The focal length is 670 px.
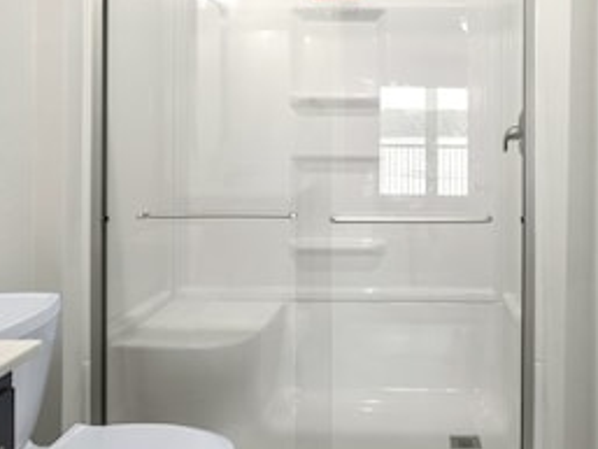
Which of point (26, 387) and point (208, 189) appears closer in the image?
point (26, 387)

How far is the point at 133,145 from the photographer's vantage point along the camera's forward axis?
93.4 inches

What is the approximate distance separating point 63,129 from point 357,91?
905 mm

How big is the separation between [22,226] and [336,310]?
38.9 inches

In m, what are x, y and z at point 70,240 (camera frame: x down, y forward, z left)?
(0.03, 2.23, 0.68)

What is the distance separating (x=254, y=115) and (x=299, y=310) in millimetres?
678

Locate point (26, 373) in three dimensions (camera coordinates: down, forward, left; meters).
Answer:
(0.32, 1.67, 0.58)

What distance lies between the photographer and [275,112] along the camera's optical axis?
89.3 inches

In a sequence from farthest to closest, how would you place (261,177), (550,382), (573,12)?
(261,177) > (550,382) > (573,12)

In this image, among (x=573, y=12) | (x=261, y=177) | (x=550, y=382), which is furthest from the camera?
(x=261, y=177)

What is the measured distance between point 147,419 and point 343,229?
35.6 inches

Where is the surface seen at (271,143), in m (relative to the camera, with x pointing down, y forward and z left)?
(-0.28, 2.29, 0.08)

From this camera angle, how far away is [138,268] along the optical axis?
242 cm

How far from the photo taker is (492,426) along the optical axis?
2.27 metres

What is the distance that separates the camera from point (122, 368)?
2452mm

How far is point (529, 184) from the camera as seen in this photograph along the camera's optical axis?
2105mm

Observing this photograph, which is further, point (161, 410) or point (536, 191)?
point (161, 410)

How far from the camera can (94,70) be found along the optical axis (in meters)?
2.31

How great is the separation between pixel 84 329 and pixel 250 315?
52 cm

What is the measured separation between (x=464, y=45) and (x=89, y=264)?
4.68ft

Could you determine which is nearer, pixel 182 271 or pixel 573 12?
pixel 573 12

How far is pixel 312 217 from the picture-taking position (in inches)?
90.5

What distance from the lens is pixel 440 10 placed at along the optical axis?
6.97 ft
